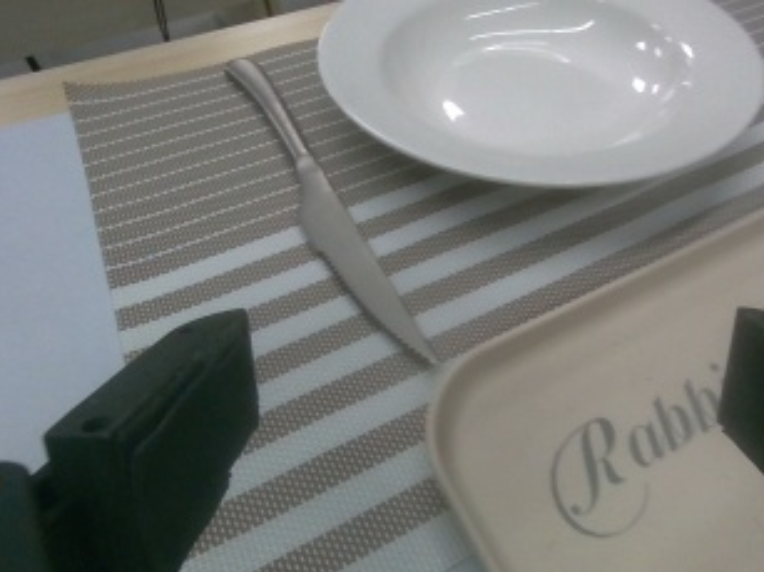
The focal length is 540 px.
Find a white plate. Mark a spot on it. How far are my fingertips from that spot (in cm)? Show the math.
Where the fingertips would meet: at (481, 334), depth ≈ 11.4 cm
White plate: at (543, 93), depth ≈ 28.6 cm
Ahead = object depth − fingertip depth = 28.6 − 11.4 = 17.2 cm
Right of the fingertips ≈ 4.8 cm
Down from the fingertips ≈ -11.7 cm
Total distance = √(ahead² + right² + down²) = √(17.2² + 4.8² + (-11.7)²) = 21.3 cm
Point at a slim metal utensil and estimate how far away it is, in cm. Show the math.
Pixel: (334, 237)
Edges: (304, 229), (343, 206)
Size in the image = √((343 − 304)² + (229 − 206)²) = 45 px
Real size ≈ 1.9 cm
Depth = focal length × real size ÷ size in the image = 540 × 1.9 ÷ 45 = 22.8 cm
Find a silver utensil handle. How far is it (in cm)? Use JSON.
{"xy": [247, 73], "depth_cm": 29.6}
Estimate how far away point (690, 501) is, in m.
0.162
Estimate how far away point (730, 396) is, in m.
0.089
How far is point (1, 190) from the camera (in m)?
0.247
